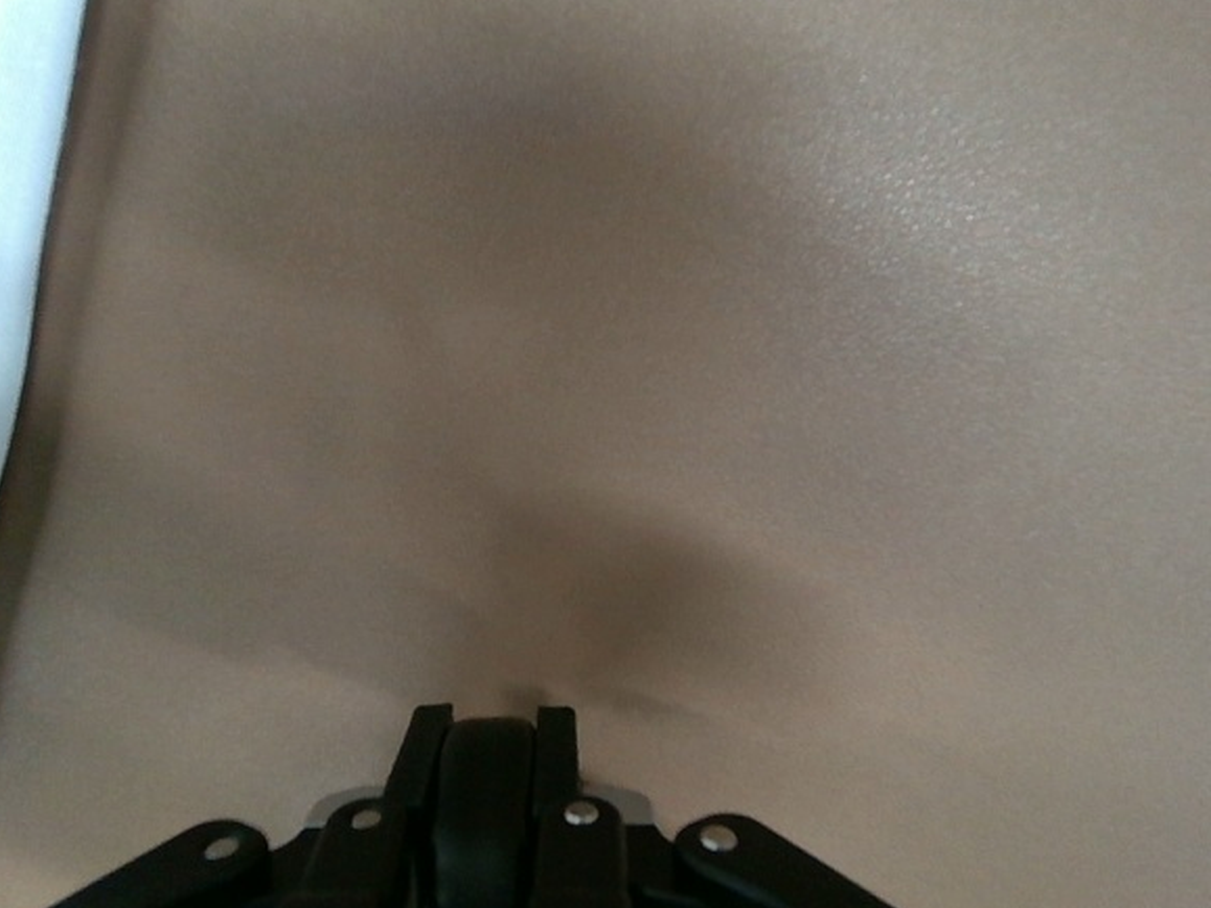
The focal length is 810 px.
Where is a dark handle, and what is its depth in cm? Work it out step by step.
Pixel: (490, 791)
Opposite edges: (429, 834), (529, 840)
Size in pixels = √((529 − 429)² + (840 − 834)²) = 100 px
Actual size ≈ 1.5 cm
Depth = focal length × actual size ÷ size in pixels = 810 × 1.5 ÷ 100 = 12.2 cm
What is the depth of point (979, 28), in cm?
12.1
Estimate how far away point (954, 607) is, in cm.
15.3
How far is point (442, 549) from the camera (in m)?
0.164
